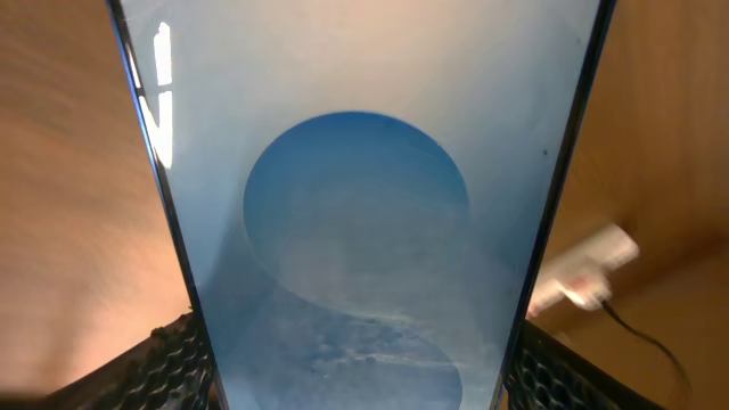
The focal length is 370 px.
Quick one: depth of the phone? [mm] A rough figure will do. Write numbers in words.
sixty-six millimetres
